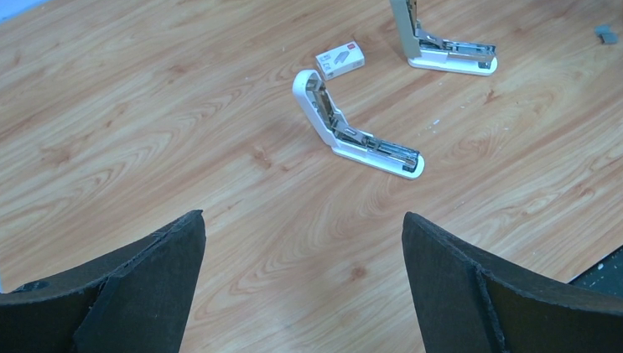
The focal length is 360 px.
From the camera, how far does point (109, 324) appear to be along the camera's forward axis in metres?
0.07

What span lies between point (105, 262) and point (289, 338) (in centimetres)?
30.1

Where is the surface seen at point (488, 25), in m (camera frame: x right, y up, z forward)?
(0.231, 0.197, 0.474)

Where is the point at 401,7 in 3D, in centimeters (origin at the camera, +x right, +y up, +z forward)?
(9.3, 17.6, 37.7)

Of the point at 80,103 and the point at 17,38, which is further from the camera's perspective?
the point at 17,38

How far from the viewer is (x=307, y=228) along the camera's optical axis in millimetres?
393

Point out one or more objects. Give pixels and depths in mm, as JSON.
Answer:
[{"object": "white stapler", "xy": [347, 132], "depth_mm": 385}, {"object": "grey stapler", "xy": [406, 28], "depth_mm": 406}]

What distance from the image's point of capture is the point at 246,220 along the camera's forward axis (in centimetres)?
40.1

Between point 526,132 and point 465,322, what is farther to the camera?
point 526,132

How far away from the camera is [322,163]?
420 mm

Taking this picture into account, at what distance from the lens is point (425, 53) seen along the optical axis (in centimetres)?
43.8

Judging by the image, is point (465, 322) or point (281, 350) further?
point (281, 350)

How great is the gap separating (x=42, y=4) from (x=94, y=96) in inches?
8.42

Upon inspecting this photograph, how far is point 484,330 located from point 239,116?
0.40 metres

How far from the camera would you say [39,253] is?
1.326 feet

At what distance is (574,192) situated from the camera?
38.7cm

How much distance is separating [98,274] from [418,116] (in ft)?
1.33

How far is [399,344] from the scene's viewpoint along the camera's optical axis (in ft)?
1.14
